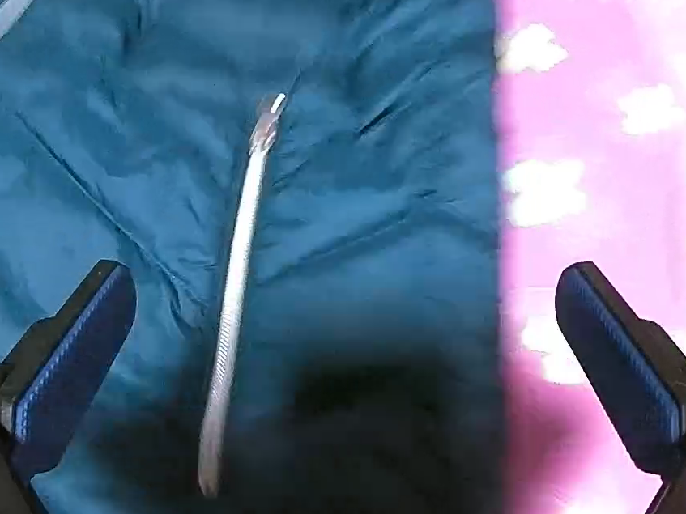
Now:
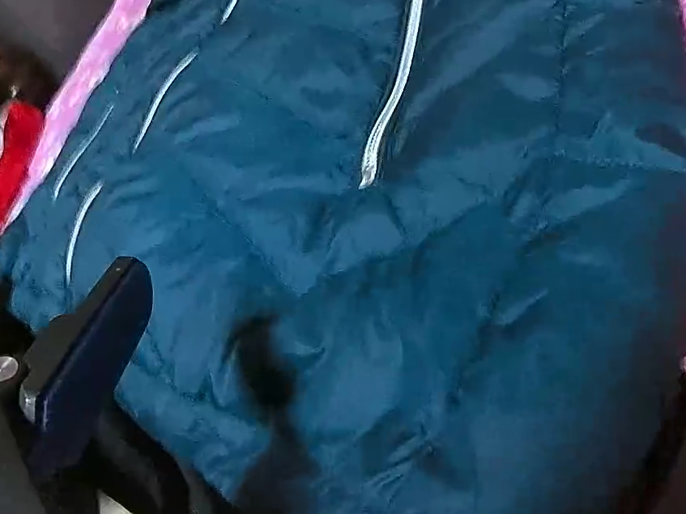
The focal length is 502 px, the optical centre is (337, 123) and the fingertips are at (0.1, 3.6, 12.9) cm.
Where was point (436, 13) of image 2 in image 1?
[262, 302]
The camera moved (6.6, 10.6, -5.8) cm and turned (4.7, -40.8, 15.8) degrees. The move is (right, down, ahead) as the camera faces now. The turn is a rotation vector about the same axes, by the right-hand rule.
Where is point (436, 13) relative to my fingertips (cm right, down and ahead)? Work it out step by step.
Match in image 1: (262, 302)
Lens distortion: small
Without the rotation = (262, 302) rotated by (-4.7, 40.8, -15.8) degrees = (735, 355)
Shift in y = 355 − 13 = 342 px
Pixels from centre = 355 − 123 = 232 px
Depth = (focal length × move down − pixels from centre × move ahead) ÷ shift = (502 × 10.6 − 232 × (-5.8)) ÷ 342 = (5321.2 − (-1345.6)) ÷ 342 = 6666.8 ÷ 342 = 19.5 cm
Right of the camera = (x − centre x) × depth ÷ focal length = (436 − 337) × 19.5 ÷ 502 = 3.8 cm
Down from the camera = (y − centre y) × depth ÷ focal length = (13 − 123) × 19.5 ÷ 502 = -4.3 cm
Offset = (right, down, depth) − fingertips = (3.8, -4.3, 19.5) − (0.1, 3.6, 12.9) = (3.7, -7.9, 6.6) cm
Between the fingers? no
